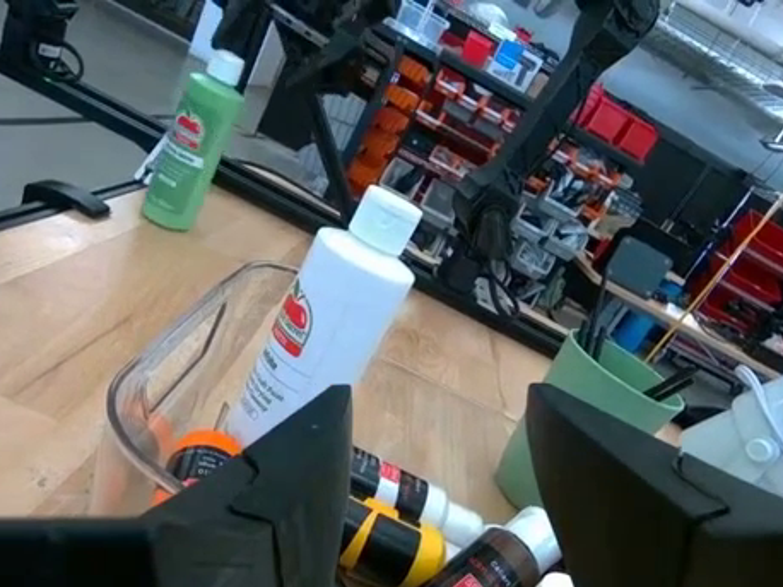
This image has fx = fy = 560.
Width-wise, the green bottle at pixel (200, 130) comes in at 46mm.
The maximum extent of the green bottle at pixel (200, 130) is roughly 161mm.
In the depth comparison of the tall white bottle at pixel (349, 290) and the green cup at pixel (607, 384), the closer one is the tall white bottle.
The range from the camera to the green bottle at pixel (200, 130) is 474mm.
